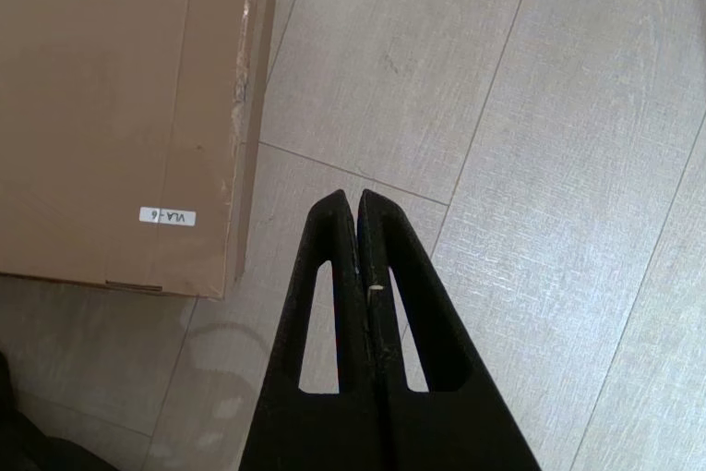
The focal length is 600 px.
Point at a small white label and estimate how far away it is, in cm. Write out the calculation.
Pixel: (152, 215)
Opposite edges: (139, 214), (194, 219)
Size in pixels = sqrt((194 - 139)^2 + (219 - 214)^2) = 55 px
True size ≈ 4.2 cm
Distance from the camera = focal length * true size / size in pixels = 600 * 4.2 / 55 = 45.8 cm
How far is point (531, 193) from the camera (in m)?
0.638
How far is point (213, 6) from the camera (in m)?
0.457
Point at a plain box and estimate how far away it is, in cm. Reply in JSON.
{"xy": [33, 49], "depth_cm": 45.5}
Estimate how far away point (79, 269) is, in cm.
45.1
